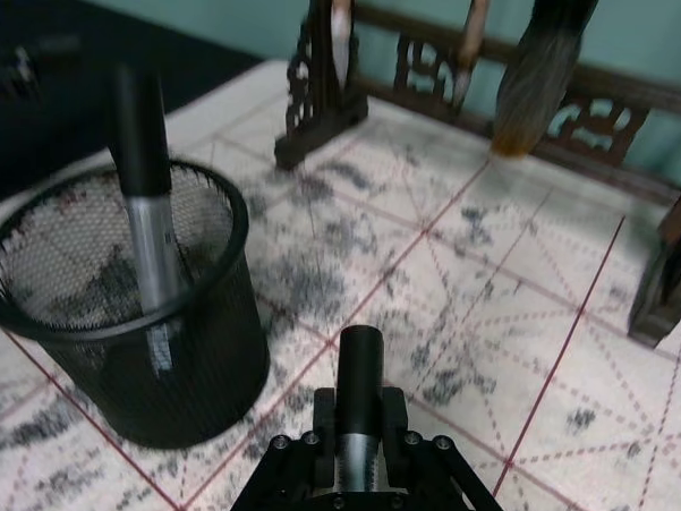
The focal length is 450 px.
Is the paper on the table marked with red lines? Yes, the paper is marked with red lines.
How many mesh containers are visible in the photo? One mesh container.
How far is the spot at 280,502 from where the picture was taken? 118 millimeters
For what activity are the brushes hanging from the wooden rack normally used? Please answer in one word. Calligraphy
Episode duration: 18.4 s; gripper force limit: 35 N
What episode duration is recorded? 18.4 s
